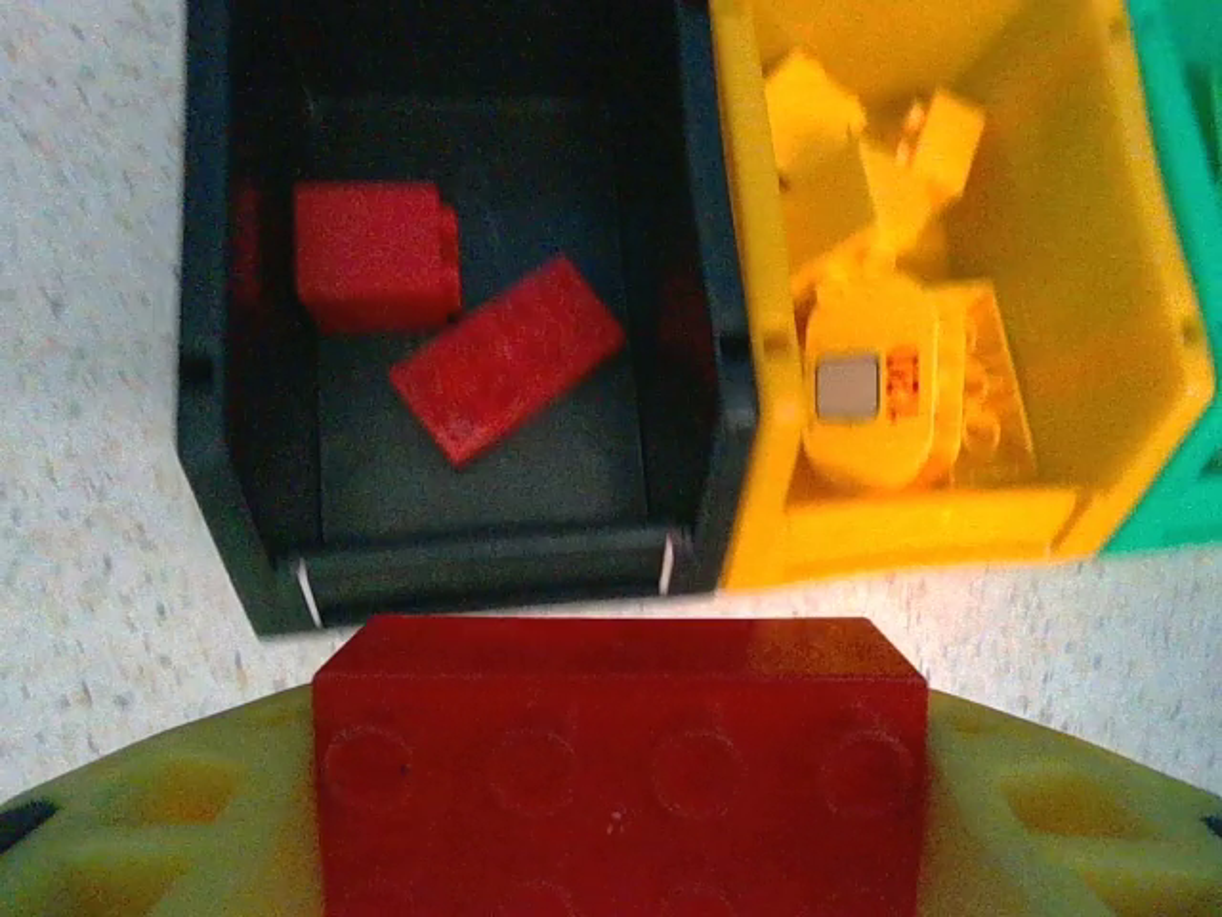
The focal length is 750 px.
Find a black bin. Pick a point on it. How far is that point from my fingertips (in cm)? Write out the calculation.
Where the fingertips would meet: pixel (621, 730), depth ≈ 9.3 cm
Black bin: pixel (558, 119), depth ≈ 25.2 cm
Ahead = object depth - fingertip depth = 25.2 - 9.3 = 15.9 cm
Right of the fingertips ≈ -1.9 cm
Down from the fingertips ≈ -14.9 cm
Total distance = sqrt(ahead^2 + right^2 + down^2) = sqrt(15.9^2 + (-1.9)^2 + (-14.9)^2) = 21.9 cm
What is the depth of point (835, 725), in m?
0.068
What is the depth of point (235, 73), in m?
0.163
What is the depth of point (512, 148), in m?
0.248
